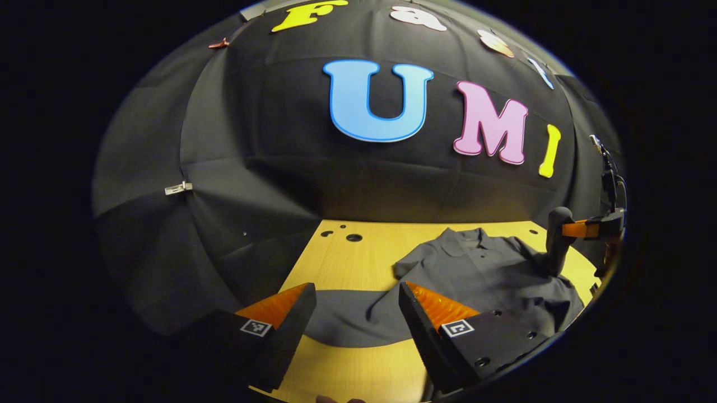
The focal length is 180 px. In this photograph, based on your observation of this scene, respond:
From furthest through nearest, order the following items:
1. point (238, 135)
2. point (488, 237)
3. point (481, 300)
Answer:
point (488, 237) > point (238, 135) > point (481, 300)

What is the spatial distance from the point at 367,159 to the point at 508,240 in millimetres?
621

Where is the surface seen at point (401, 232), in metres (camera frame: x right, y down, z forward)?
(0.157, 0.099, 0.615)

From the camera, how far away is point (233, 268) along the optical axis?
0.467 meters

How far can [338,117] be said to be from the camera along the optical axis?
0.451 m

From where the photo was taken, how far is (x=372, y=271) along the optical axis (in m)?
0.410

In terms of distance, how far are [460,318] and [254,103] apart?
0.692m

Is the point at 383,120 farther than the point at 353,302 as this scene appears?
Yes

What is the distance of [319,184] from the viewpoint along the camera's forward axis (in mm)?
579

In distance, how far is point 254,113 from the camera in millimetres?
432

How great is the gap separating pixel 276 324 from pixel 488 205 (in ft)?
2.589

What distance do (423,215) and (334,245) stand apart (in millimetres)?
364

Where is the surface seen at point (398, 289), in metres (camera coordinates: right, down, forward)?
(0.085, 0.193, 0.328)

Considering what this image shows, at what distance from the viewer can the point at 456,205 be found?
2.023ft

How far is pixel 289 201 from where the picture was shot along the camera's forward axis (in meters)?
0.608

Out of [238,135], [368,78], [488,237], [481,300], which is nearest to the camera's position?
[481,300]

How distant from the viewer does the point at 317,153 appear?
51.6 cm

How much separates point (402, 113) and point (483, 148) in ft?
1.058

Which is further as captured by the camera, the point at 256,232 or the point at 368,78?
the point at 256,232

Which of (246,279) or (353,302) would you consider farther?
(246,279)

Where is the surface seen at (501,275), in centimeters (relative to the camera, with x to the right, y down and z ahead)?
(39.6, 21.3, 33.8)

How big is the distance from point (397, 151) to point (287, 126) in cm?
35.4

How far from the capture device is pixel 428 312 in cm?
9.3
